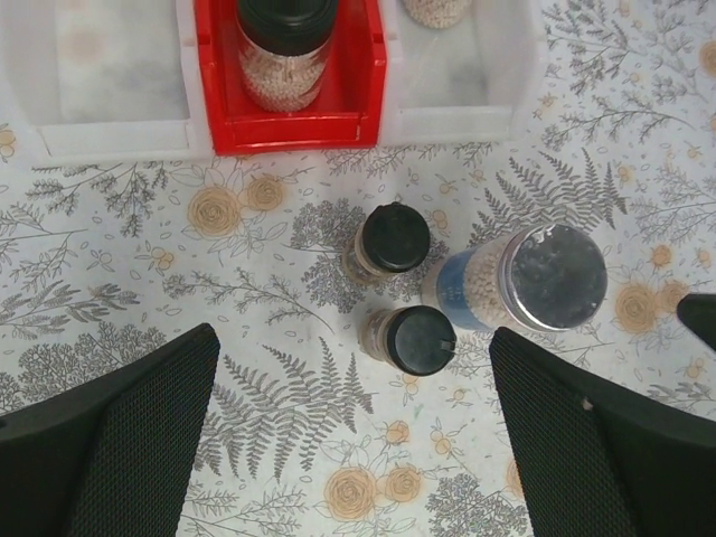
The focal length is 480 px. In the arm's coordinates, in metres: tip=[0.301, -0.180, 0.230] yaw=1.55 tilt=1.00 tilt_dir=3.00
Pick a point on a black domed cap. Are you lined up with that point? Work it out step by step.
Black domed cap: at (285, 25)
Going straight down, the gripper lands at: (306, 332)
Error right in the image: about -0.023 m
Error up in the image: about 0.176 m
Image right, in the arm's axes = (cos(yaw), sin(yaw)) = (cos(1.55), sin(1.55)) = (0.021, 1.000)
Image up, in the arm's axes = (-sin(yaw), cos(yaw)) = (-1.000, 0.021)
Move = error right * image right + error up * image up = -0.023 * (0.021, 1.000) + 0.176 * (-1.000, 0.021) = (-0.176, -0.019) m
Goal = tip + move = (0.301, -0.180) + (-0.176, -0.019) = (0.125, -0.199) m
Length of the move = sqrt((-0.176)^2 + (-0.019)^2) = 0.177 m
Lined up (within 0.02 m)? 0.177 >= 0.02, so no
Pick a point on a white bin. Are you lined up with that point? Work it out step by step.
White bin: at (467, 67)
Going straight down, the gripper lands at: (306, 332)
Error right in the image: about 0.134 m
Error up in the image: about 0.228 m
Image right, in the arm's axes = (cos(yaw), sin(yaw)) = (cos(1.55), sin(1.55)) = (0.021, 1.000)
Image up, in the arm's axes = (-sin(yaw), cos(yaw)) = (-1.000, 0.021)
Move = error right * image right + error up * image up = 0.134 * (0.021, 1.000) + 0.228 * (-1.000, 0.021) = (-0.225, 0.139) m
Goal = tip + move = (0.301, -0.180) + (-0.225, 0.139) = (0.076, -0.041) m
Length of the move = sqrt((-0.225)^2 + 0.139^2) = 0.264 m
Lined up (within 0.02 m)? 0.264 >= 0.02, so no
